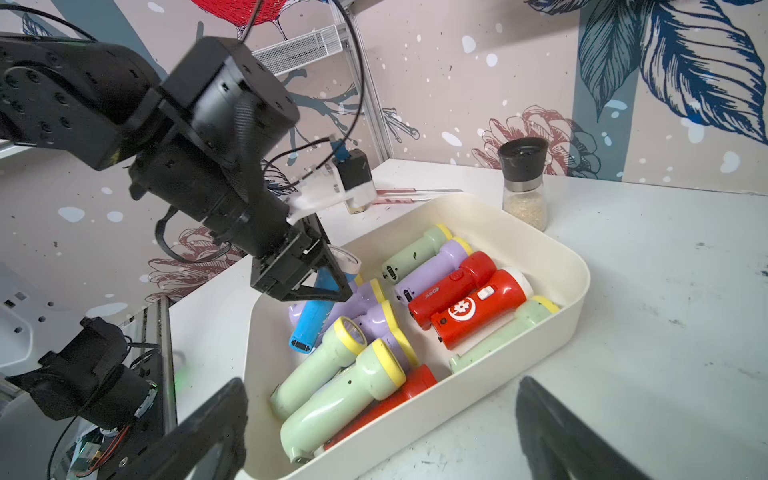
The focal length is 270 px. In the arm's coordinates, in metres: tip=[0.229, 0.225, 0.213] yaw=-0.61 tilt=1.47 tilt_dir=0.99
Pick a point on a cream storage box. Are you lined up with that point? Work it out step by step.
Cream storage box: at (415, 432)
Where the gripper would land if it went straight down: below the picture
Error right in the picture: about -0.019 m
Error up in the picture: about 0.064 m
Picture right, in the arm's axes = (cos(yaw), sin(yaw)) = (cos(-0.61), sin(-0.61)) = (0.820, -0.573)
Picture up, in the arm's axes = (-sin(yaw), cos(yaw)) = (0.573, 0.820)
Move = error right * picture right + error up * picture up = -0.019 * (0.820, -0.573) + 0.064 * (0.573, 0.820) = (0.021, 0.063) m
Target = tip + move = (0.229, 0.225) + (0.021, 0.063) = (0.250, 0.288) m
Length of the move = sqrt(0.021^2 + 0.063^2) = 0.066 m
Lined up (within 0.02 m)? 0.066 >= 0.02, so no
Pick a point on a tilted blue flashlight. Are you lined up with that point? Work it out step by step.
Tilted blue flashlight: at (309, 324)
Where the gripper would land if it went straight down: below the picture
Error right in the picture: about -0.124 m
Error up in the picture: about 0.158 m
Picture right, in the arm's axes = (cos(yaw), sin(yaw)) = (cos(-0.61), sin(-0.61)) = (0.820, -0.573)
Picture up, in the arm's axes = (-sin(yaw), cos(yaw)) = (0.573, 0.820)
Move = error right * picture right + error up * picture up = -0.124 * (0.820, -0.573) + 0.158 * (0.573, 0.820) = (-0.011, 0.201) m
Target = tip + move = (0.229, 0.225) + (-0.011, 0.201) = (0.218, 0.426) m
Length of the move = sqrt((-0.011)^2 + 0.201^2) = 0.201 m
Lined up (within 0.02 m)? 0.201 >= 0.02, so no
